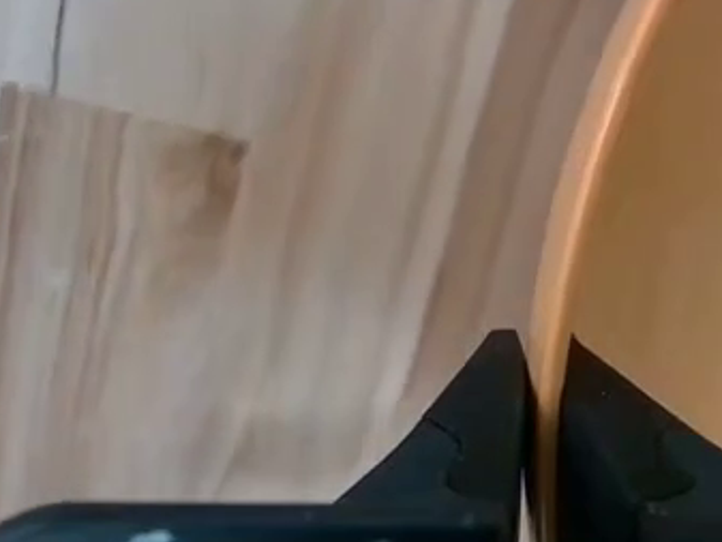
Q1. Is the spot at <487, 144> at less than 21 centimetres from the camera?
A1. Yes.

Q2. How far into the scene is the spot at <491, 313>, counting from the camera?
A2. 16.4 centimetres.

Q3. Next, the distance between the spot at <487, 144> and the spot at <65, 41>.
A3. 8.5 centimetres.

